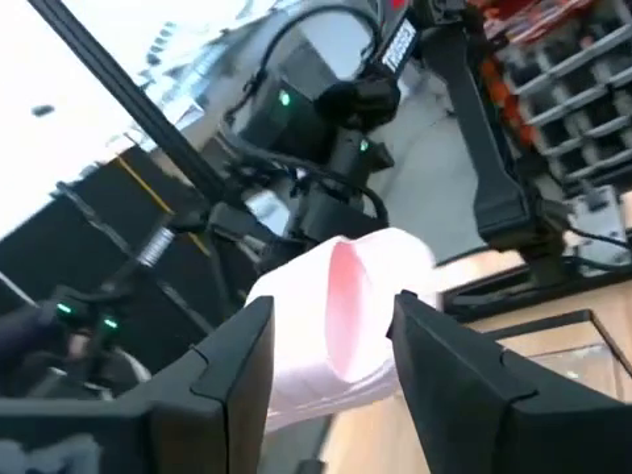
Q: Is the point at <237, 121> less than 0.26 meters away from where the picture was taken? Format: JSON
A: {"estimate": false}
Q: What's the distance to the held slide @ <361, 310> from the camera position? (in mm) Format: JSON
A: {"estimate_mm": 234}
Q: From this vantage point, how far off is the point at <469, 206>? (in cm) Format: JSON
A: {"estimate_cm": 276.5}
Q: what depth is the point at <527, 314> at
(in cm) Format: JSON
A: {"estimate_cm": 59.6}
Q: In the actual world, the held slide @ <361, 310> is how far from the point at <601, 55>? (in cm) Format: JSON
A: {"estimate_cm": 203.0}
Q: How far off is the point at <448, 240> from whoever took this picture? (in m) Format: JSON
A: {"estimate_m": 2.617}
